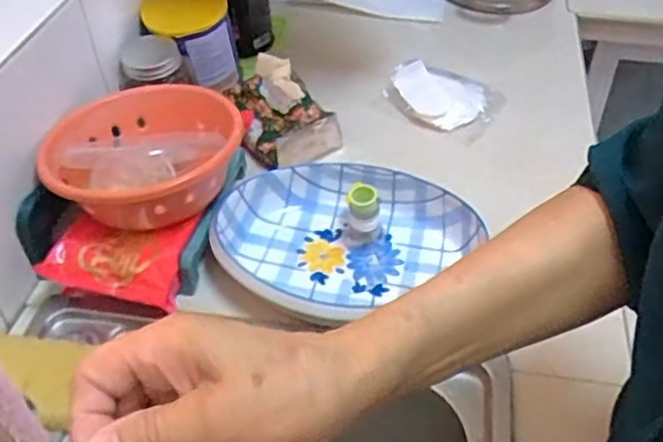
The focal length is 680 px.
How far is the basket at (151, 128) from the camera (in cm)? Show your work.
Edge pixels: (39, 147), (239, 147)
Real size ≈ 19.0 cm
Size in pixels = 239 - 39 = 200 px
Depth = focal length · real size / size in pixels = 680 · 19.0 / 200 = 64.6 cm
